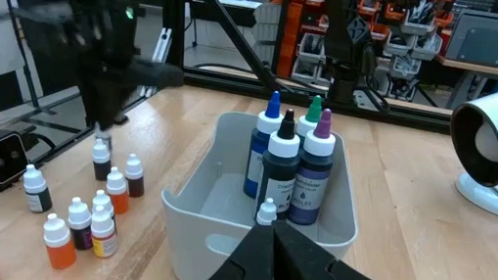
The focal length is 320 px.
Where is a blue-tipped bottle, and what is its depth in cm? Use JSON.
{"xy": [270, 116], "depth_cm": 31.6}
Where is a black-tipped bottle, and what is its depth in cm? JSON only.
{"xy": [281, 160], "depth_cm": 28.5}
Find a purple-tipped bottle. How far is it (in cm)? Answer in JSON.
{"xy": [315, 153], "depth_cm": 28.7}
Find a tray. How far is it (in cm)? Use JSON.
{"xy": [217, 225], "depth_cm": 20.3}
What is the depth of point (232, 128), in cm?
36.3
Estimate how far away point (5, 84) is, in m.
2.117
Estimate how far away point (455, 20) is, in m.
1.756
